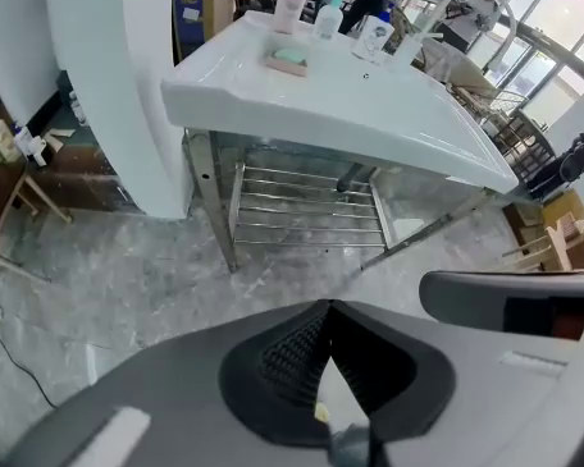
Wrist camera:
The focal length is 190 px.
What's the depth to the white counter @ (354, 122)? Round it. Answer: Maybe 19 centimetres.
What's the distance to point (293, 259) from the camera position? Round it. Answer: Estimated at 99 centimetres.
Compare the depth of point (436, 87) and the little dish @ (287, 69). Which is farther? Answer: Point (436, 87) is further away.
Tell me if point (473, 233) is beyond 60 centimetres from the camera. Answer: Yes.
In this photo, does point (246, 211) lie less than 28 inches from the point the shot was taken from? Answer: No.
